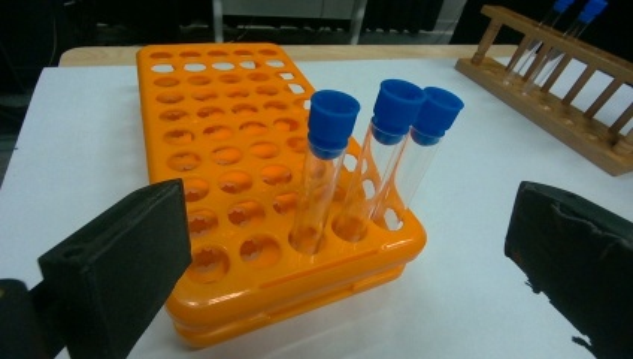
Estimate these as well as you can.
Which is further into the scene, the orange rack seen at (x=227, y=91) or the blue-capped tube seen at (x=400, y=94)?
The orange rack
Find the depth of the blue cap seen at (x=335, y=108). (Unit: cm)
10.6 centimeters
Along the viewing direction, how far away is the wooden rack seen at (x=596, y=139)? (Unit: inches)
13.6 inches
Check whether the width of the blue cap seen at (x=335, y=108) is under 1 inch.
Yes
